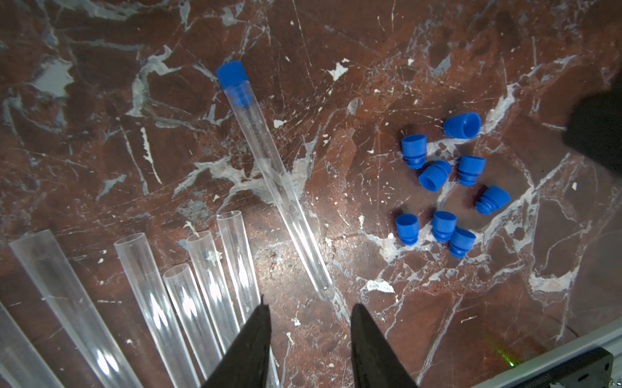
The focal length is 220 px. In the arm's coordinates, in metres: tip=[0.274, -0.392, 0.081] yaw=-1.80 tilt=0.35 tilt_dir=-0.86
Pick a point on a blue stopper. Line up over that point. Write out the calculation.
Blue stopper: at (232, 78)
Where the gripper would land: (290, 248)
Gap right in the picture ≈ -0.033 m
Gap up in the picture ≈ 0.102 m
Picture right, in the arm's axes = (cos(yaw), sin(yaw)) = (cos(-1.80), sin(-1.80)) = (-0.227, -0.974)
Picture up, in the arm's axes = (-sin(yaw), cos(yaw)) = (0.974, -0.227)
Move = gap right × picture right + gap up × picture up = -0.033 × (-0.227, -0.974) + 0.102 × (0.974, -0.227) = (0.107, 0.009) m
Target = tip + move = (0.274, -0.392) + (0.107, 0.009) = (0.381, -0.383) m
Length of the move = √(0.107² + 0.009²) = 0.107 m
Lined up before the move (within 0.02 m)? 0.107 ≥ 0.02, so no
